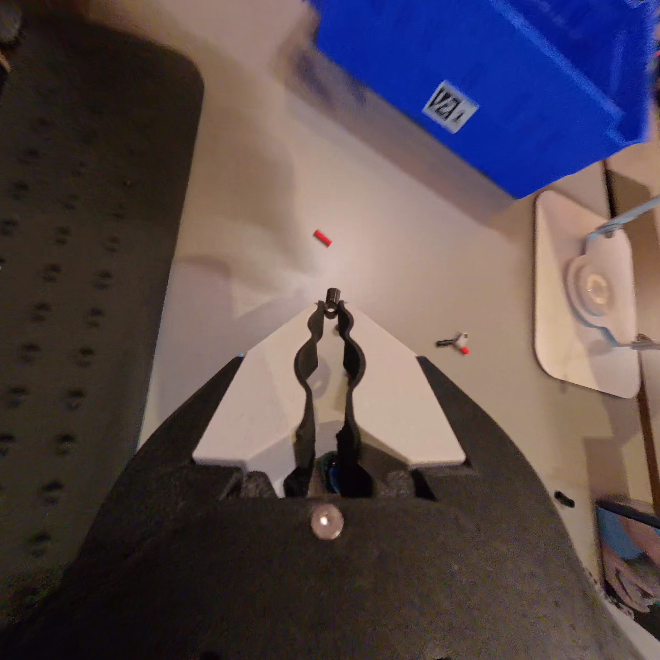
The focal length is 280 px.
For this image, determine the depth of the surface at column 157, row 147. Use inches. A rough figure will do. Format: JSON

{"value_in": 7}

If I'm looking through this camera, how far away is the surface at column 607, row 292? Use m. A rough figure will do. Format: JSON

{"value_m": 0.32}

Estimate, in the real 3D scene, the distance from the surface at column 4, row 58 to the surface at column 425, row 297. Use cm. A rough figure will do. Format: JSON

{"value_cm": 33}

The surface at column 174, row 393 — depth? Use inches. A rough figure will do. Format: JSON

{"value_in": 7}

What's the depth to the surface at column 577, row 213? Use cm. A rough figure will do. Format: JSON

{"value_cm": 34}

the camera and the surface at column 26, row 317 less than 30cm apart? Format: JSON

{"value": true}

